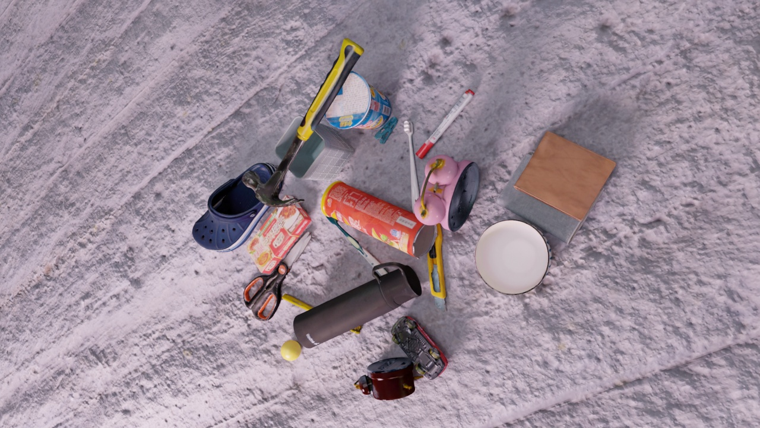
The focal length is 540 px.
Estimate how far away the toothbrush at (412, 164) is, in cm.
97.7
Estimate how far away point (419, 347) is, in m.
0.926
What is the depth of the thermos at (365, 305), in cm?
98.6
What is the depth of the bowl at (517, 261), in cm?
85.9
